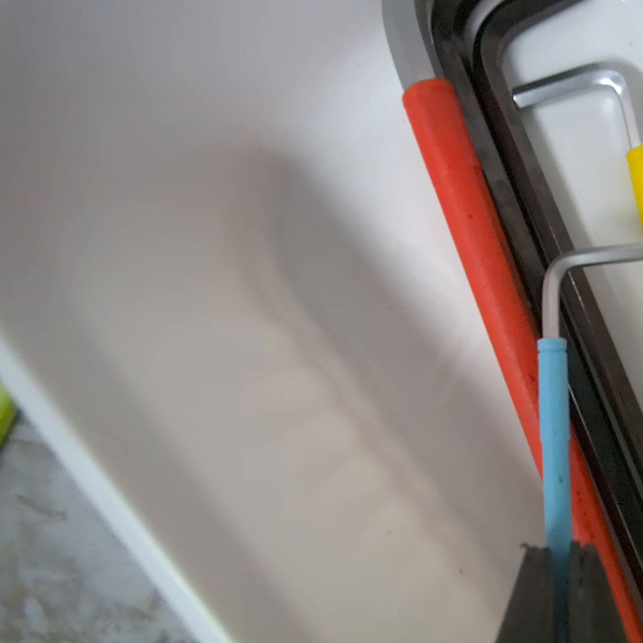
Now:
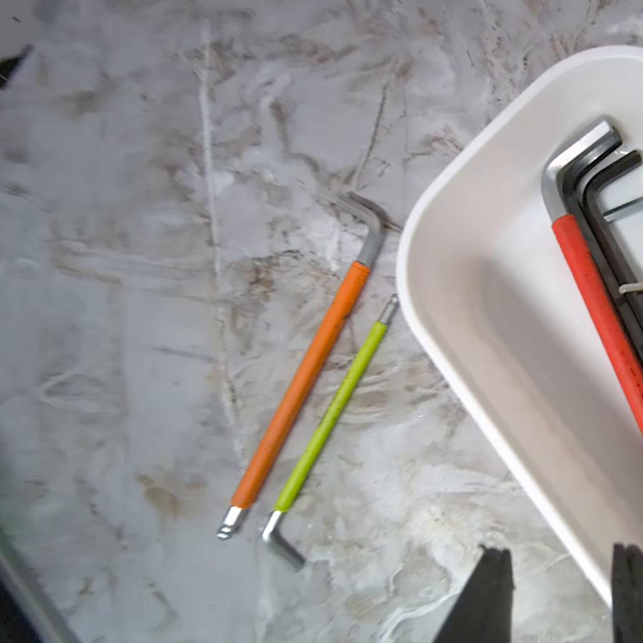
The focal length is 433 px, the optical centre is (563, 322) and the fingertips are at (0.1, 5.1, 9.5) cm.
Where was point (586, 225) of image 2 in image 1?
[476, 107]
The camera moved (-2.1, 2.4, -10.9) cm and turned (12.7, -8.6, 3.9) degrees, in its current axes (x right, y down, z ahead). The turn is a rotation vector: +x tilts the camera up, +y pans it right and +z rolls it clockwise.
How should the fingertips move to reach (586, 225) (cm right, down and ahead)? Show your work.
In image 1: (476, 107)
Lens distortion: small
Without the rotation = (476, 107) rotated by (-12.7, 8.6, -3.9) degrees = (536, 223)
Shift in x = 536 - 586 = -50 px
Pixels from centre = 536 - 563 = -27 px
Depth = (focal length * move right - pixels from centre * move ahead) / shift = (433 * (-2.1) - (-27) * (-10.9)) / (-50) = (-909.3 - 294.3) / (-50) = -1203.6 / (-50) = 24.1 cm
Right of the camera: about 1.3 cm
Down from the camera: about -5.0 cm
From the fingertips = (right, down, depth) - fingertips = (1.3, -5.0, 24.1) - (0.1, 5.1, 9.5) = (1.2, -10.1, 14.6) cm
Is that point where the fingertips would close? no
